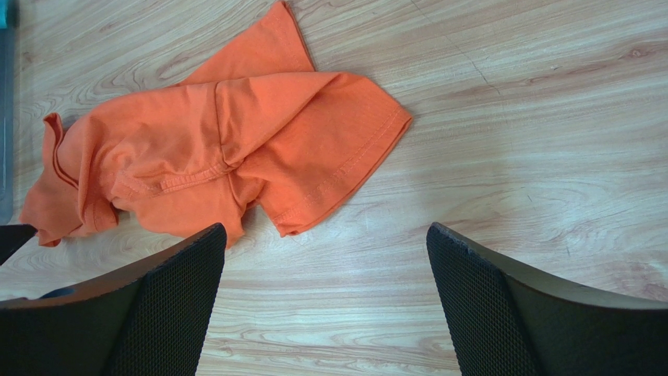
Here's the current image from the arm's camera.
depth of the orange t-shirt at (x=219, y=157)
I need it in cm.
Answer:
28.3
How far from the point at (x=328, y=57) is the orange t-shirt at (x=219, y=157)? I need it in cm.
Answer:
12.4
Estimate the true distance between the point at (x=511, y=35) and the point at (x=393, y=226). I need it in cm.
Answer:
15.7
